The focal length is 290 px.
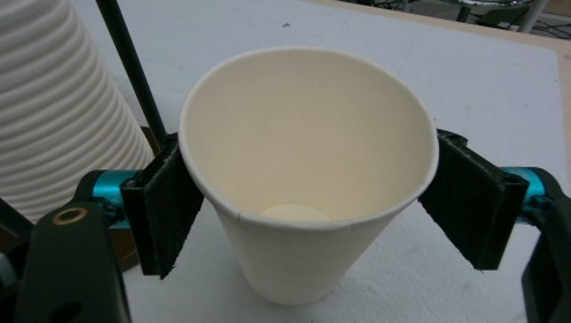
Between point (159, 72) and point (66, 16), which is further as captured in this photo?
point (159, 72)

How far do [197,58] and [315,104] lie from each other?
0.22m

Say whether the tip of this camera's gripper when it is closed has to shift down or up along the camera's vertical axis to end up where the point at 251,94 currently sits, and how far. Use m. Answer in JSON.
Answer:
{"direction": "up", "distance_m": 0.030}

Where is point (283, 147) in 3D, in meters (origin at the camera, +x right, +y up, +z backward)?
(-0.001, 0.006, -0.127)

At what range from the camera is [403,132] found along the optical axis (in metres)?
0.09

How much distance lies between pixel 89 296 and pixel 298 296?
0.292 feet

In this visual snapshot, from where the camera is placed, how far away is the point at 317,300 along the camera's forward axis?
0.14 meters

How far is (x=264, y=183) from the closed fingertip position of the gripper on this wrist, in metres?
0.04

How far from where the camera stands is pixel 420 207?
16.8 centimetres

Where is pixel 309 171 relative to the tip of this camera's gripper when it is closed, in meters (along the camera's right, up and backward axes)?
(0.003, 0.002, -0.028)

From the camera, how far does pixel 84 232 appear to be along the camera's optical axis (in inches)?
2.36

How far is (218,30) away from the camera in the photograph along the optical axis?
1.086ft

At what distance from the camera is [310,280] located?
10.2cm

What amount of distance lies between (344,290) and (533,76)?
0.26m

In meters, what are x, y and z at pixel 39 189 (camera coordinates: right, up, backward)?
(-0.101, -0.012, -0.120)

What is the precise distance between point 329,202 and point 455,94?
0.17 meters

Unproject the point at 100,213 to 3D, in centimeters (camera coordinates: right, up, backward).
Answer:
(-4.2, -1.2, -6.6)

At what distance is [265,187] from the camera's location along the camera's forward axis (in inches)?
5.74

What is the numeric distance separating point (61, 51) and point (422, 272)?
180mm

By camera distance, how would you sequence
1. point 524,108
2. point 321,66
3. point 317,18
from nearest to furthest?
1. point 321,66
2. point 524,108
3. point 317,18

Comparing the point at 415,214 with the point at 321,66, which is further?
the point at 415,214

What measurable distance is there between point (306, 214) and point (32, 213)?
0.414 ft

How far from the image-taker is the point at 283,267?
0.265 ft

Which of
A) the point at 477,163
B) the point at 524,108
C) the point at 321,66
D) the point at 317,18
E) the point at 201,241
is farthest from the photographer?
the point at 317,18

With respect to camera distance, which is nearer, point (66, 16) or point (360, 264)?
point (66, 16)

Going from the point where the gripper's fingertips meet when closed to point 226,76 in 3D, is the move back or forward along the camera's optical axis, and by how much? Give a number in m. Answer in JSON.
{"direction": "back", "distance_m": 0.020}

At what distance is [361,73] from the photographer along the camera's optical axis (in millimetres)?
100
